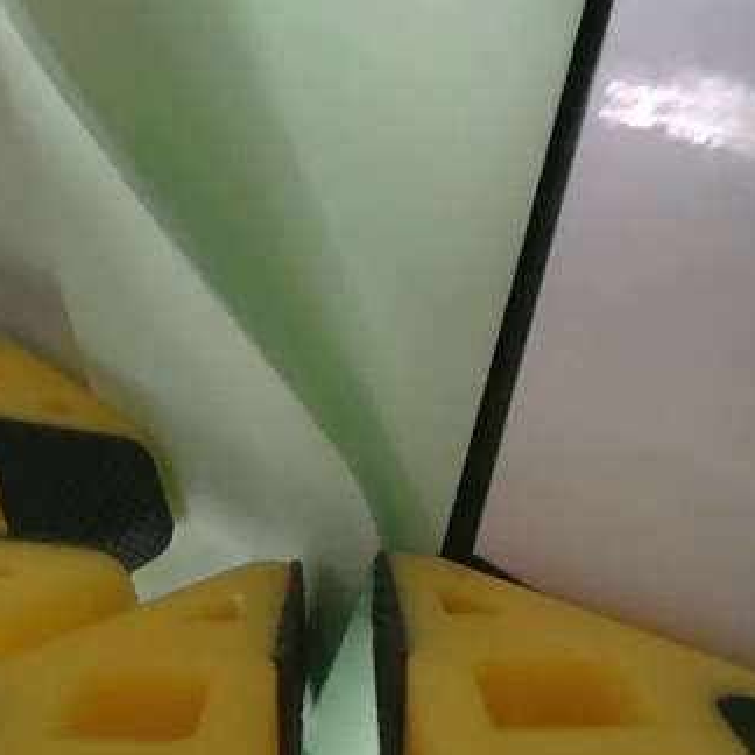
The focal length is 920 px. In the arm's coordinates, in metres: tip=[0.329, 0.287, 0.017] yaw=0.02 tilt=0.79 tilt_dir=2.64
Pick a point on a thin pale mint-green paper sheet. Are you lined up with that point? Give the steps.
Thin pale mint-green paper sheet: at (278, 57)
Going straight down, the gripper lands at: (367, 591)
Gap right in the image ≈ -0.009 m
Gap up in the image ≈ 0.056 m
Image right, in the arm's axes = (cos(yaw), sin(yaw)) = (cos(0.02), sin(0.02)) = (1.000, 0.020)
Image up, in the arm's axes = (-sin(yaw), cos(yaw)) = (-0.020, 1.000)
Move = gap right × image right + gap up × image up = -0.009 × (1.000, 0.020) + 0.056 × (-0.020, 1.000) = (-0.010, 0.056) m
Goal = tip + move = (0.329, 0.287) + (-0.010, 0.056) = (0.319, 0.343) m
Distance to move = √((-0.010)² + 0.056²) = 0.057 m
Lined up (within 0.02 m)? 0.057 ≥ 0.02, so no
